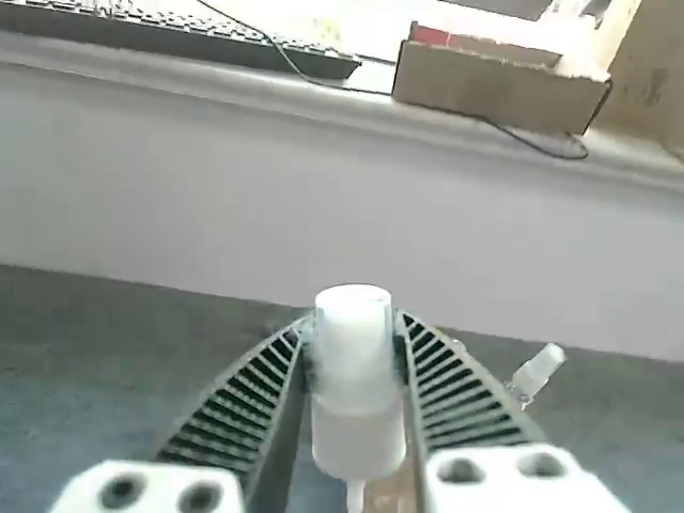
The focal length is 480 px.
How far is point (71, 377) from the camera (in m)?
0.444
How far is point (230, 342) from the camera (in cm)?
51.6
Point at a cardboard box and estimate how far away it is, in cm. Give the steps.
Location: (538, 98)
Opposite edges: (394, 79), (605, 98)
Size in the image = √((605 - 394)² + (98 - 79)²) = 212 px
Real size ≈ 17.9 cm
Depth = focal length · real size / size in the image = 480 · 17.9 / 212 = 40.5 cm
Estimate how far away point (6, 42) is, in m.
0.399
